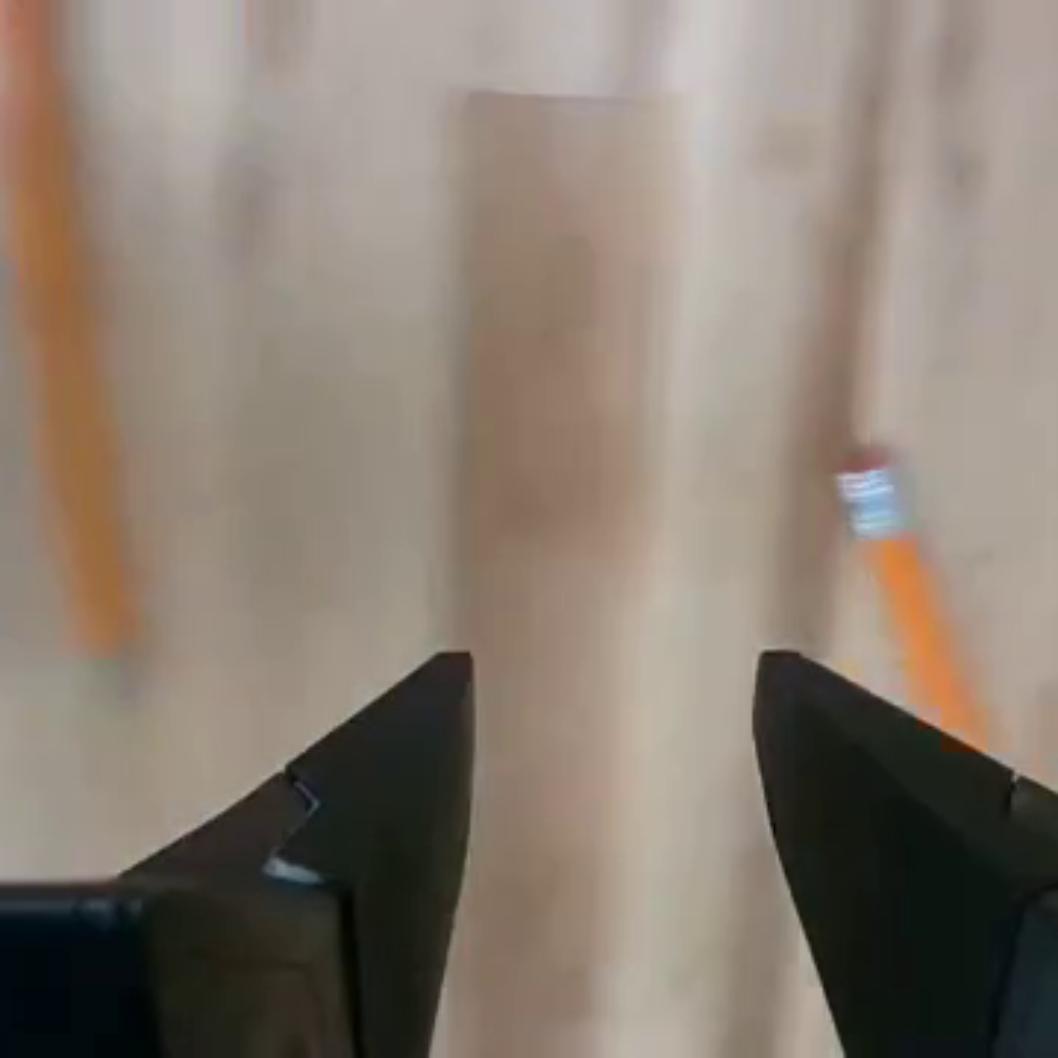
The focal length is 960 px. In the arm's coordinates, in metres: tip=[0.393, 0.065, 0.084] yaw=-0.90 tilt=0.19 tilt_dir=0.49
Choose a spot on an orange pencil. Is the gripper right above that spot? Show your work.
Orange pencil: at (871, 489)
Spot straight below the gripper: (581, 554)
Gap right in the picture ≈ 0.062 m
Gap up in the picture ≈ 0.014 m
Picture right, in the arm's axes = (cos(yaw), sin(yaw)) = (cos(-0.90), sin(-0.90)) = (0.622, -0.783)
Picture up, in the arm's axes = (-sin(yaw), cos(yaw)) = (0.783, 0.622)
Move = gap right * picture right + gap up * picture up = 0.062 * (0.622, -0.783) + 0.014 * (0.783, 0.622) = (0.050, -0.040) m
Goal = tip + move = (0.393, 0.065) + (0.050, -0.040) = (0.443, 0.025) m
Distance to move = sqrt(0.050^2 + (-0.040)^2) = 0.064 m
Lined up (within 0.02 m)? 0.064 >= 0.02, so no
